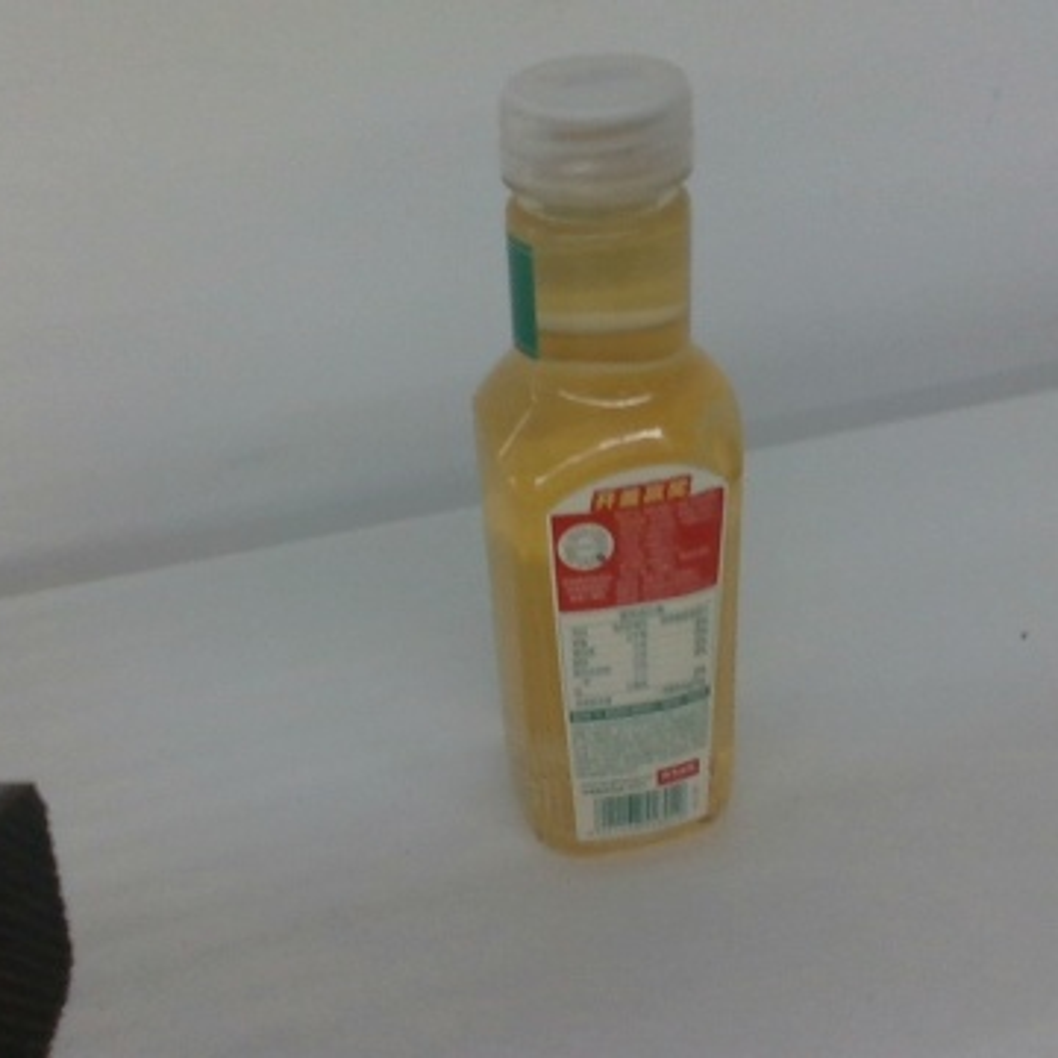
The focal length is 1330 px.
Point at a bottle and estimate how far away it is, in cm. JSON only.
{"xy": [612, 439], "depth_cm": 29.1}
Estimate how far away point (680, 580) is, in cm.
31.1
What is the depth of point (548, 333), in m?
0.29
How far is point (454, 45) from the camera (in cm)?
45.7
